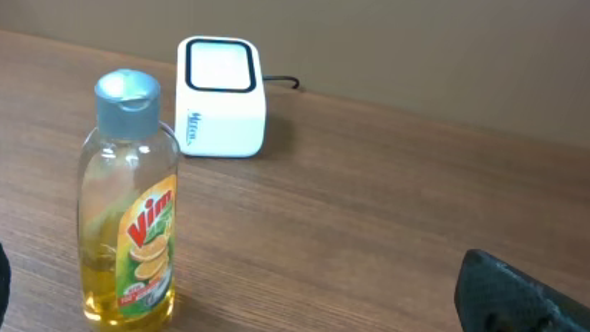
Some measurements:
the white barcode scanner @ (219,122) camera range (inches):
17.9
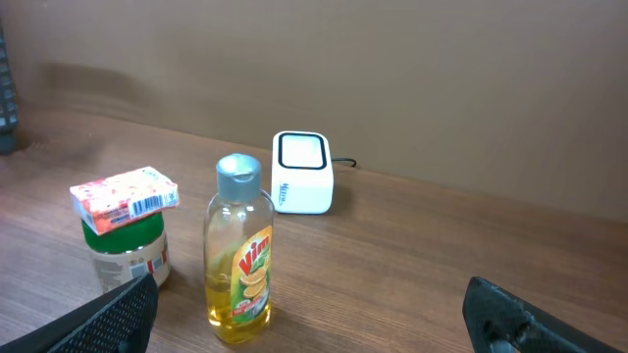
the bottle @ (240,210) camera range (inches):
9.0
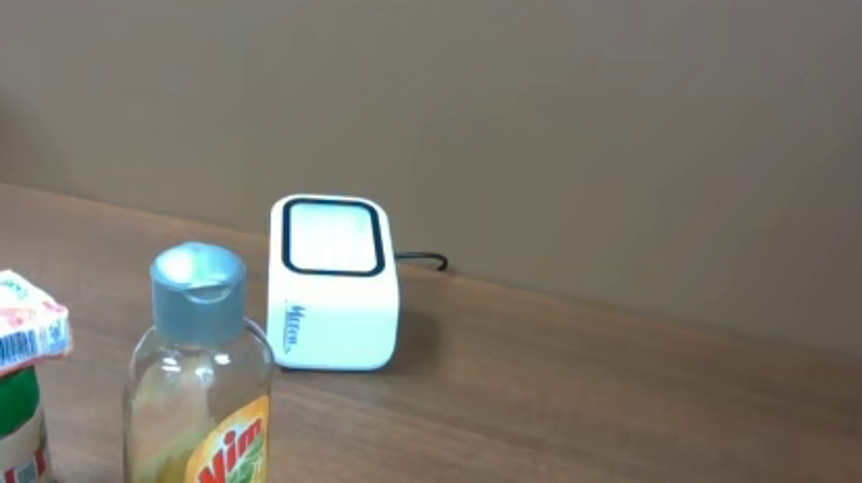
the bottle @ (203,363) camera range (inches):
8.9
